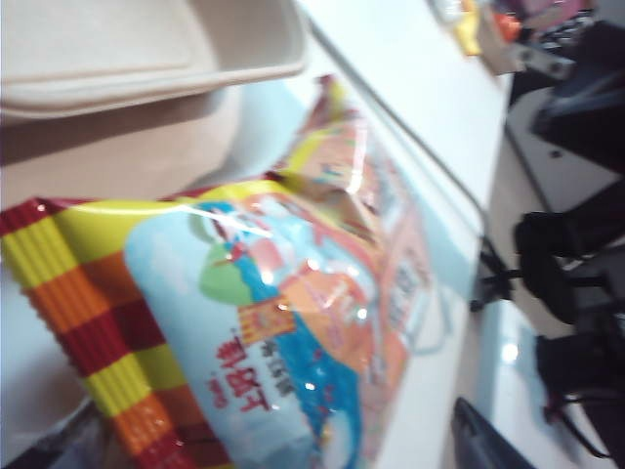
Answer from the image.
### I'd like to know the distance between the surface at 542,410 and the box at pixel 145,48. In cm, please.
46.7 cm

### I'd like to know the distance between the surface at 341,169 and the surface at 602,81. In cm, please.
14.3 cm

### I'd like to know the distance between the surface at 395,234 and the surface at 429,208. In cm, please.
22.7 cm

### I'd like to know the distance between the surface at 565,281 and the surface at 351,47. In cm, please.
215.7 cm

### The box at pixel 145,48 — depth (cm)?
19.7 cm

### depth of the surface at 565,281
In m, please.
2.162 m

